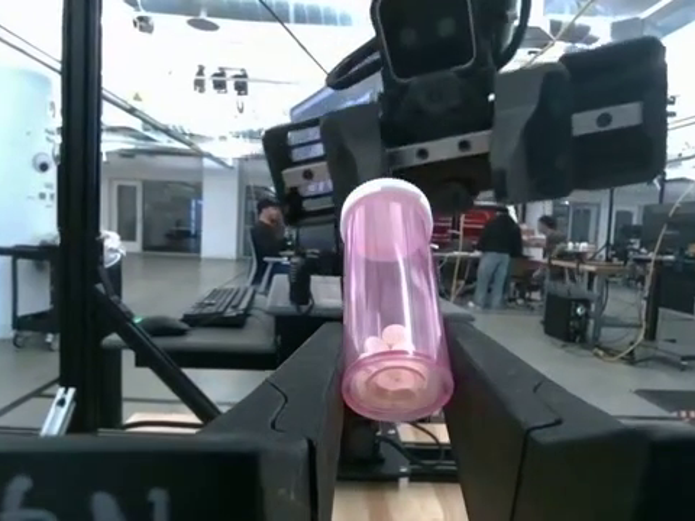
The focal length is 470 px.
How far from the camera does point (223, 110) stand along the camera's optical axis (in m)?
4.781

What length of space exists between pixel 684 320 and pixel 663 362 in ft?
2.456

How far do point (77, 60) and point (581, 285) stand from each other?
16.676 feet

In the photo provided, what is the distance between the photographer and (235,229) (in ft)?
16.373

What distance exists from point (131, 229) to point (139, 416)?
4748 millimetres

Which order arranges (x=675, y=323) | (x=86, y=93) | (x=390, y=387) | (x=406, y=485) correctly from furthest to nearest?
(x=675, y=323), (x=406, y=485), (x=86, y=93), (x=390, y=387)

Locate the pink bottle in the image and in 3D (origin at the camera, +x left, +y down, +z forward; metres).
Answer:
(394, 303), at (-0.010, 0.009, 0.100)

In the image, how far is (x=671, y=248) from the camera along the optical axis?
14.443ft

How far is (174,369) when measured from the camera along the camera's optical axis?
586 mm

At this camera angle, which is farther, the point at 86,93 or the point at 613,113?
the point at 86,93

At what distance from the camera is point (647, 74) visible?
0.650ft

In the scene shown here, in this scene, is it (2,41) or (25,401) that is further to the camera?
(2,41)

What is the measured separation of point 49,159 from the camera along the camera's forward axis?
3892 mm

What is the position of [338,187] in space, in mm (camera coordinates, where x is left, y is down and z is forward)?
(5, -36, 229)

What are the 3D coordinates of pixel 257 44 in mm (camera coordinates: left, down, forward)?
(867, -2072, 4462)

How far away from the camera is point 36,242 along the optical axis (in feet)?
12.657

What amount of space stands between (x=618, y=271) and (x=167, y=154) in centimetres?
468.7

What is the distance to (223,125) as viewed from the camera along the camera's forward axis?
4814 mm
